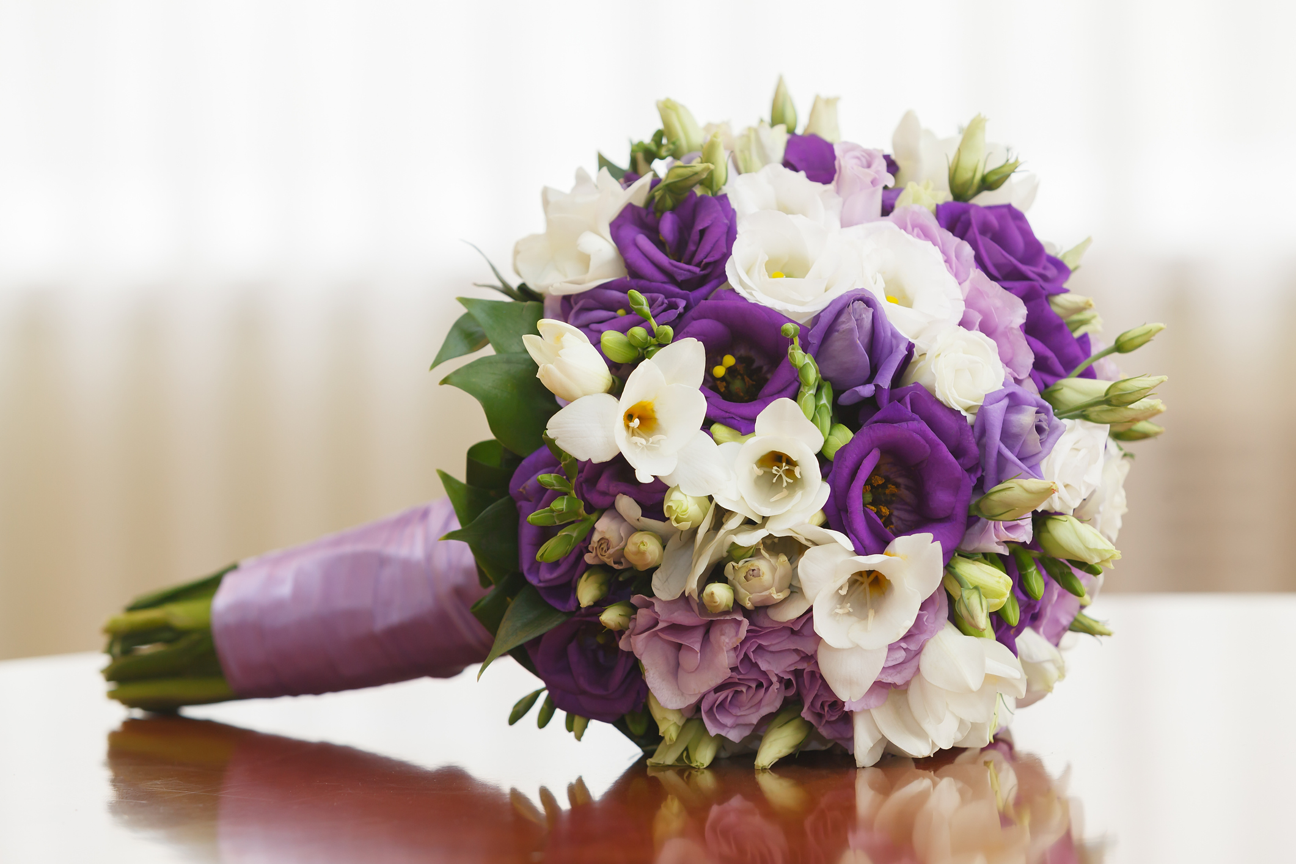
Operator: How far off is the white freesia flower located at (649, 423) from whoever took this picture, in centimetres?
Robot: Close to 44.6 centimetres.
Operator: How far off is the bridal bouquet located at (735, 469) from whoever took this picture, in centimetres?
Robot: Close to 43.6 centimetres.
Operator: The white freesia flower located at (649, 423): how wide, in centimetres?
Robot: I'd estimate 4.3 centimetres.
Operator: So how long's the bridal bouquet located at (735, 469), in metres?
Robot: I make the bridal bouquet located at (735, 469) about 0.326 metres.
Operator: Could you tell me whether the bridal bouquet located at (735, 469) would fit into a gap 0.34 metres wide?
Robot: yes
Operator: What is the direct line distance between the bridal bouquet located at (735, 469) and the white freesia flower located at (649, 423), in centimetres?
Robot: Around 2.9 centimetres.
